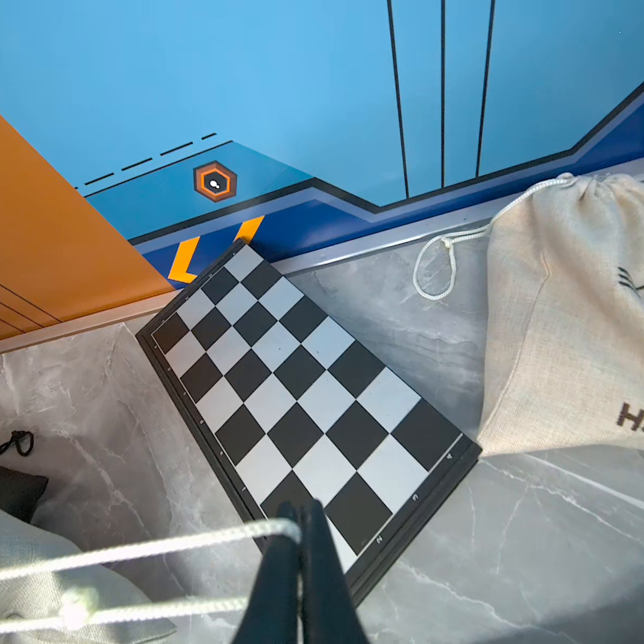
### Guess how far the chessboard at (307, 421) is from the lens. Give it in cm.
Approx. 29.6 cm.

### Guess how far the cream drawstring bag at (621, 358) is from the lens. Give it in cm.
Approx. 21.7 cm.

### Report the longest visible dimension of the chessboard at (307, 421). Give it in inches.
Approx. 12.5 in.

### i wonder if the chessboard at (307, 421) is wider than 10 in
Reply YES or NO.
NO.

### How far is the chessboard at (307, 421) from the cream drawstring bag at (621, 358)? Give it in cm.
Approx. 21.2 cm.

